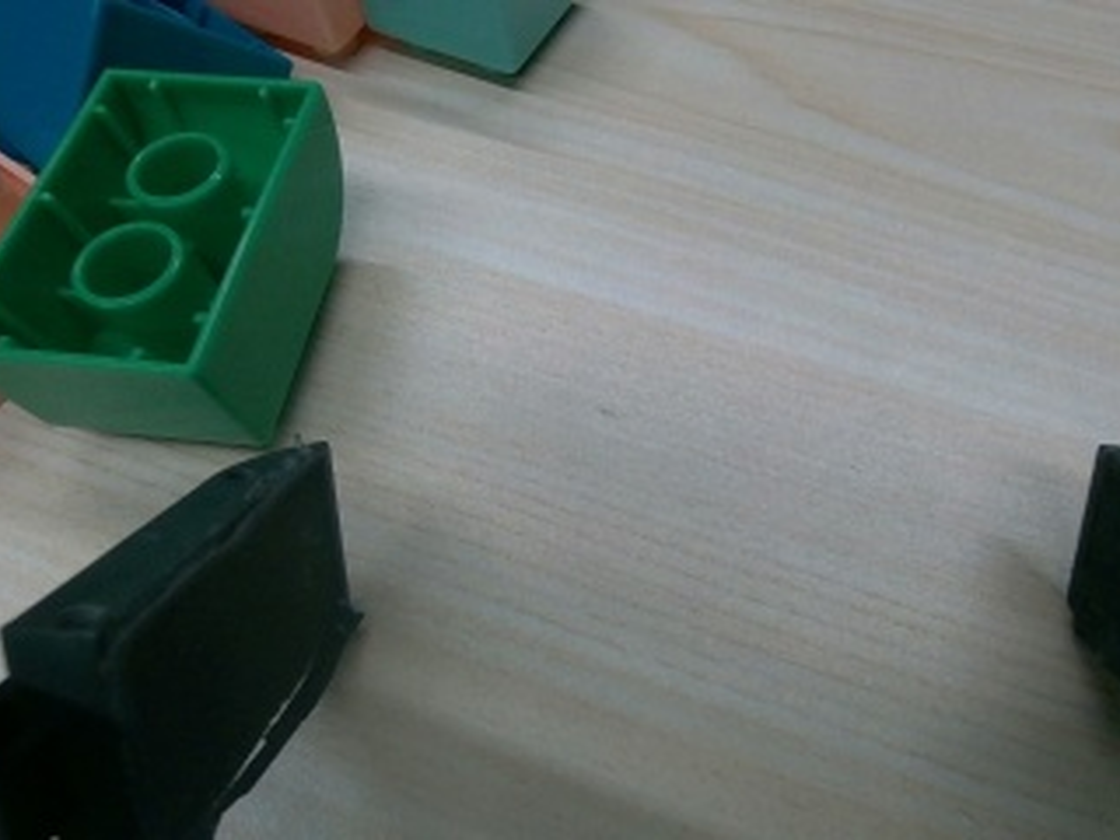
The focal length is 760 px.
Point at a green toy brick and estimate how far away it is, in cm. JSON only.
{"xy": [131, 320], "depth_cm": 9.4}
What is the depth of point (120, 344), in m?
0.101
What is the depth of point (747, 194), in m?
0.129
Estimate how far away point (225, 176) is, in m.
0.102
